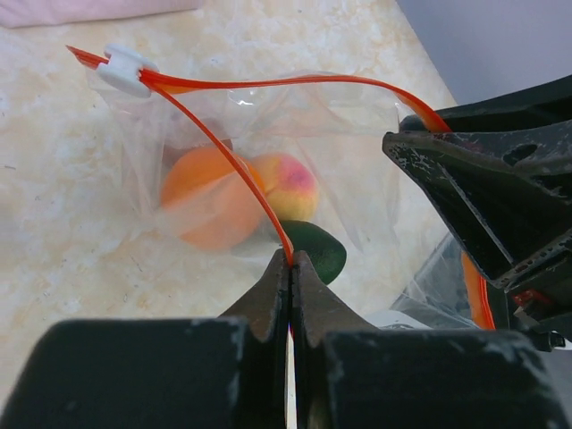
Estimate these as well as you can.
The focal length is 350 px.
(1) Could you estimate how far the spot at pixel (517, 45) is from the camera? Measure in millimeters.
Solution: 487
(2) What's the z-distance of the spot at pixel (70, 196) from the camera? Measure in millimeters.
Solution: 294
(3) What distance separates the spot at pixel (205, 326) from the camera? Measure in millimeters.
Solution: 34
(4) Give the depth of the spot at pixel (273, 105) relative to the camera. Measure in millimeters.
Solution: 393
(5) Measure the straight-line distance from the spot at pixel (273, 105) to the spot at pixel (517, 45). Measure in millimeters.
Solution: 370
(6) Give the depth of the spot at pixel (176, 210) relative to the camera. Measure in millimeters.
Solution: 263
